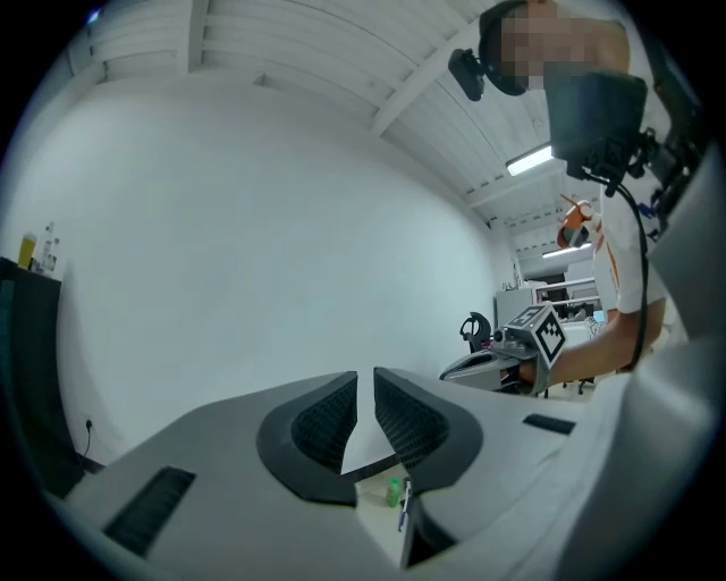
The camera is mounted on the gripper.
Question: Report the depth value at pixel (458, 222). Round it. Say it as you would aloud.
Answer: one hundred eighty-three centimetres

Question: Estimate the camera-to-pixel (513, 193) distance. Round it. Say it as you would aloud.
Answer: one hundred eighty-eight centimetres

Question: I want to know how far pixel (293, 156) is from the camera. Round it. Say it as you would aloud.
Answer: eighty-six centimetres

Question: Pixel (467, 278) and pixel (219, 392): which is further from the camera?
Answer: pixel (467, 278)

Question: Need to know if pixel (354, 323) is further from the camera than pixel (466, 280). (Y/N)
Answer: N

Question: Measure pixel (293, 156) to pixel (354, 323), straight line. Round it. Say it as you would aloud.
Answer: one hundred seven centimetres

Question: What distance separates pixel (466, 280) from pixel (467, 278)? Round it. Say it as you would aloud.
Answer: five centimetres

